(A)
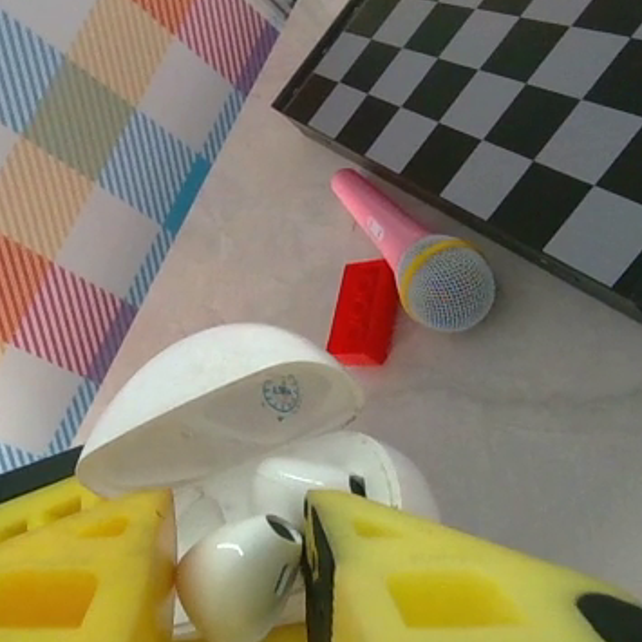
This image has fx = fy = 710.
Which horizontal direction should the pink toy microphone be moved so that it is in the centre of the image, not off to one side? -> Left
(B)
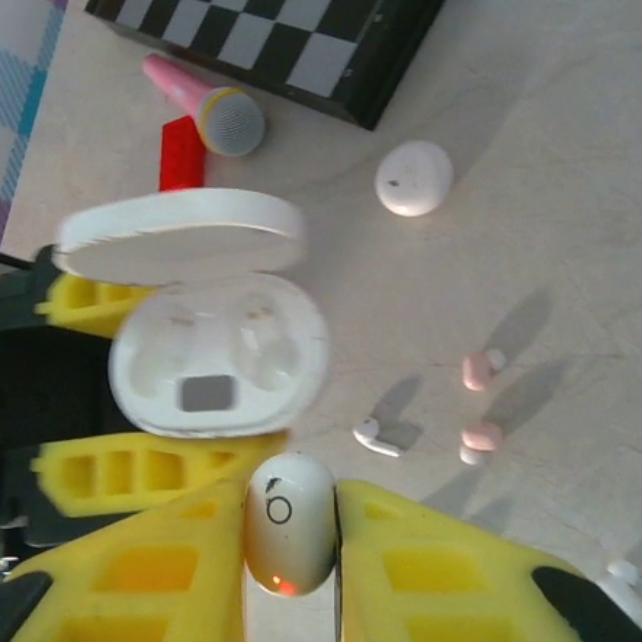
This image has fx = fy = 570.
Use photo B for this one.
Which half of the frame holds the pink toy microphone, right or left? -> Left
